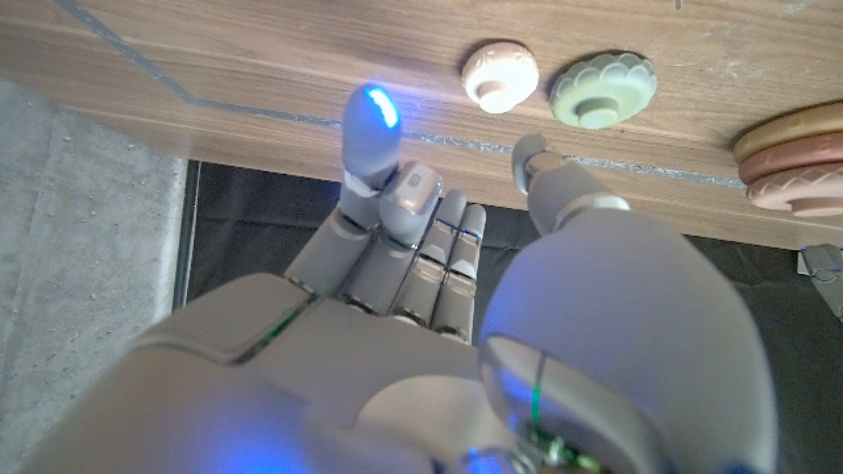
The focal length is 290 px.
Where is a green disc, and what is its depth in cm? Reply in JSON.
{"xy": [602, 90], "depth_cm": 18.6}
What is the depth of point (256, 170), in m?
0.590
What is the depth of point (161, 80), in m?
0.279
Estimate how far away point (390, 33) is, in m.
0.186
